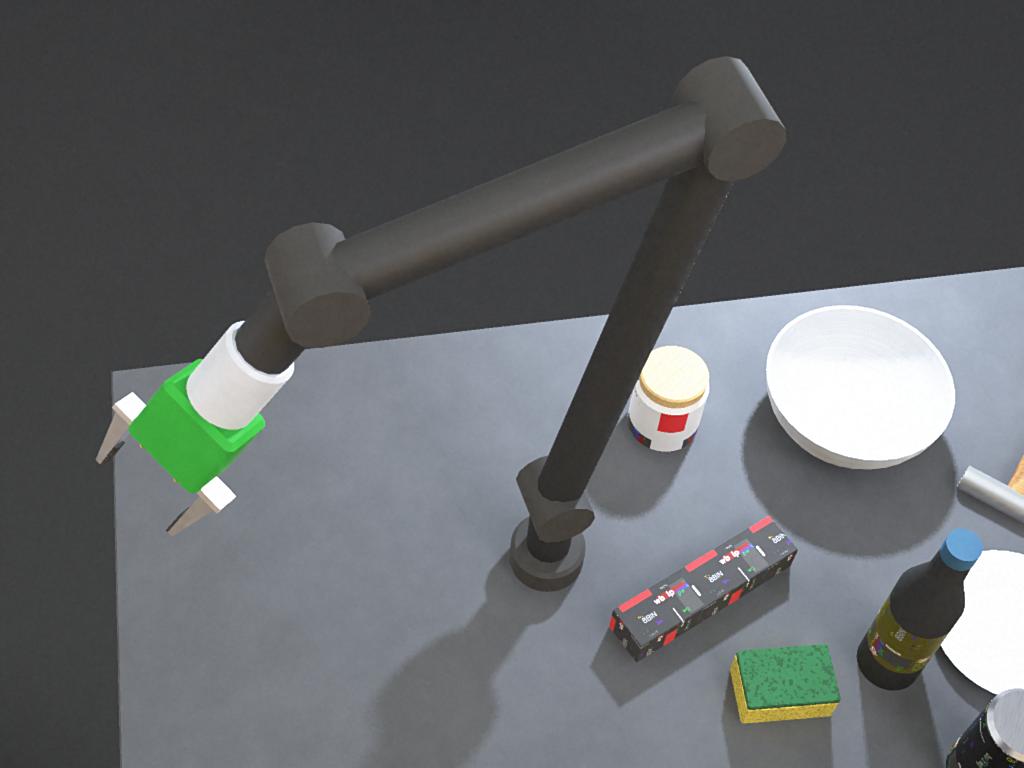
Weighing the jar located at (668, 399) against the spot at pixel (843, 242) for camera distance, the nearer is the jar located at (668, 399).
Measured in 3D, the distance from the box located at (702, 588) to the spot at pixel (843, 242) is 163 centimeters.
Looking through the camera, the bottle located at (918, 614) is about 119 centimeters away.
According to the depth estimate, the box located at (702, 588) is 132 centimeters from the camera.
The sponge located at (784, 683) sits 126 centimeters from the camera.
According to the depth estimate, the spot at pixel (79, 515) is 236 centimeters from the camera.
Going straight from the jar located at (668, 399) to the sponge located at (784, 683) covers 29 centimeters.
